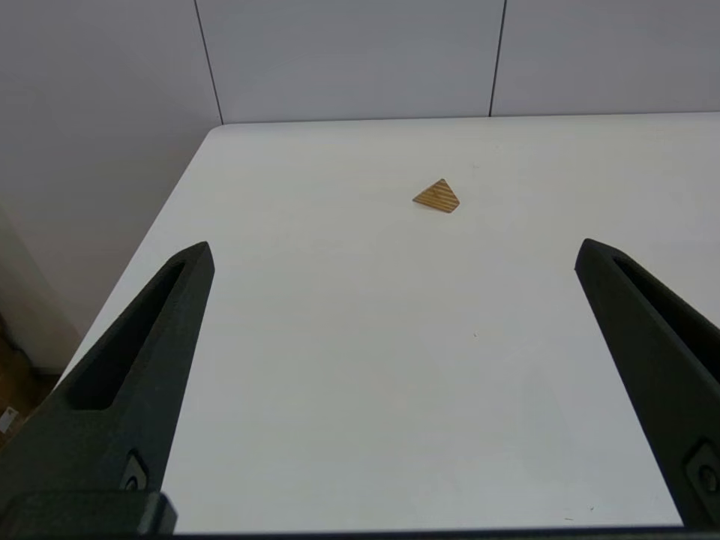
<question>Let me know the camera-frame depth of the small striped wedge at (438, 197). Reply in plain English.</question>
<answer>548 mm.</answer>
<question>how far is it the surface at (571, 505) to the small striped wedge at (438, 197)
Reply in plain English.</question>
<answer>Looks like 348 mm.</answer>
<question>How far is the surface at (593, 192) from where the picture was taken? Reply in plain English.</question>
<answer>548 mm.</answer>
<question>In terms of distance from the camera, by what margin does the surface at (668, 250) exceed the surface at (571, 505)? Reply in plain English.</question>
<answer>by 182 mm</answer>
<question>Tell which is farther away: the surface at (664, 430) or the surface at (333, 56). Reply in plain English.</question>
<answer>The surface at (333, 56) is deeper.</answer>
